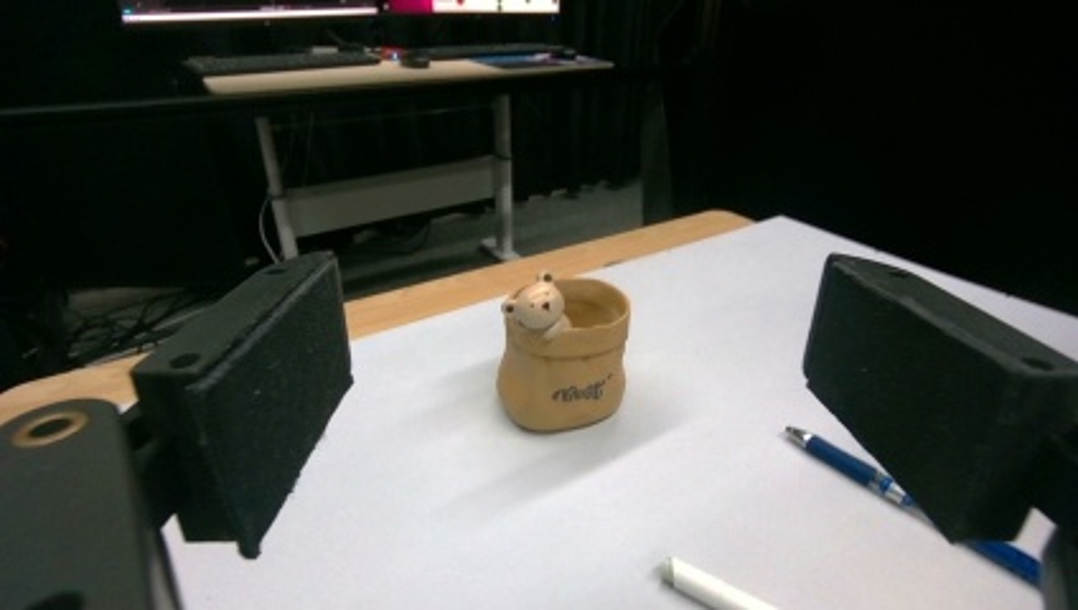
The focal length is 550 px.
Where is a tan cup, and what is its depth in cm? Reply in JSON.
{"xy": [560, 374], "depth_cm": 33.0}
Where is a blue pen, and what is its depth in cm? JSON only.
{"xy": [1020, 560], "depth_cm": 26.7}
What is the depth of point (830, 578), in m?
0.268
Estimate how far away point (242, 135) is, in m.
1.582
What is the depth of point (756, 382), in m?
0.405
